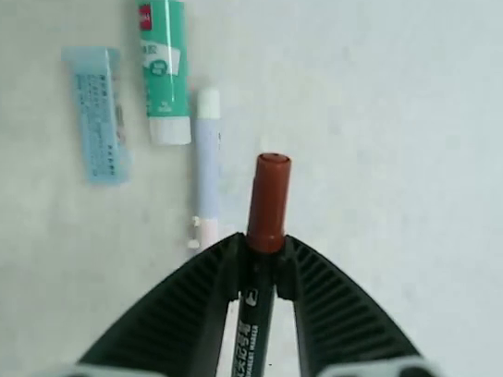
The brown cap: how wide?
My estimate is 0.4 inches.
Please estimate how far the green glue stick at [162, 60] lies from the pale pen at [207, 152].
Just about 2.2 inches.
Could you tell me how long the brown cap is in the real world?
Around 1.3 inches, longest side.
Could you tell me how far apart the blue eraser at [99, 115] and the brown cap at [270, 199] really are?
It's about 5.4 inches.
